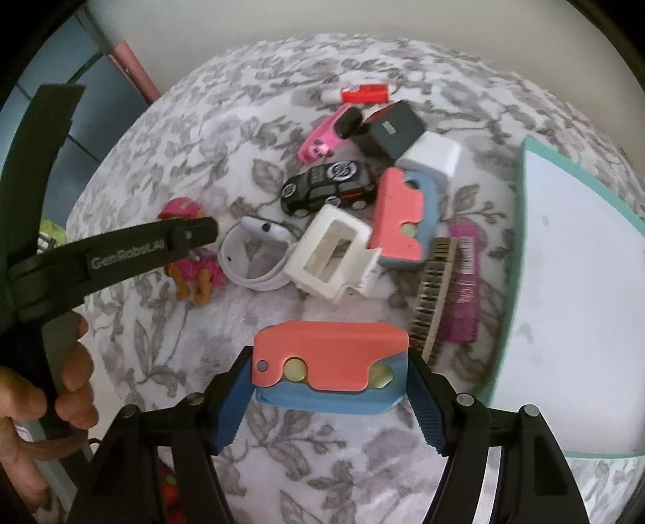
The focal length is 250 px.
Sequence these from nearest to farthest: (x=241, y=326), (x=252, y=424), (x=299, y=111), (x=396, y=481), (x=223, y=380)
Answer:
1. (x=223, y=380)
2. (x=396, y=481)
3. (x=252, y=424)
4. (x=241, y=326)
5. (x=299, y=111)

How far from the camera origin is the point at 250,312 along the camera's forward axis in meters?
0.167

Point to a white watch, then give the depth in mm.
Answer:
[252,258], 180 mm

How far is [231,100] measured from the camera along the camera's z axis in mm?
277

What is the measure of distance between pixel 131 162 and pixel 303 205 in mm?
403

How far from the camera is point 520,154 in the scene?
0.453ft

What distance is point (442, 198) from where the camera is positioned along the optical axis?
0.536 ft

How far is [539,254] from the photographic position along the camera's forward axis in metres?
0.132

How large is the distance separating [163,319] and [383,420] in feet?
0.627

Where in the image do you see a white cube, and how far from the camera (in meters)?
(433, 155), 0.146 meters

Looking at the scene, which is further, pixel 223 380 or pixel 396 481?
pixel 396 481

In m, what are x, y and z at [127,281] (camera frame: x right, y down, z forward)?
(-0.220, -0.003, 0.209)

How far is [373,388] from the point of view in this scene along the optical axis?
9.2cm

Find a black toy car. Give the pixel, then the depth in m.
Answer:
[329,188], 0.159 m

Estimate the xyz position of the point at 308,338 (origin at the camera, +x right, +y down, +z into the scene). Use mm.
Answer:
(-7, 22, 98)

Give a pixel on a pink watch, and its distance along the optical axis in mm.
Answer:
(327, 135), 161 mm

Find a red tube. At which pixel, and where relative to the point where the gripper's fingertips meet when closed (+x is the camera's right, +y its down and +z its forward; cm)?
[365,94], offset (3.8, -23.3, 7.0)

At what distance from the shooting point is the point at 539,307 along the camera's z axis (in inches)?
4.84

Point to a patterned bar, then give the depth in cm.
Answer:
(433, 290), 12.6 cm

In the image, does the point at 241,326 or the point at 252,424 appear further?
the point at 241,326

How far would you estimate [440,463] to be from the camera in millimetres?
112

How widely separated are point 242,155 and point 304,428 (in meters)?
0.250

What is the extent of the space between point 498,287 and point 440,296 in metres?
0.057
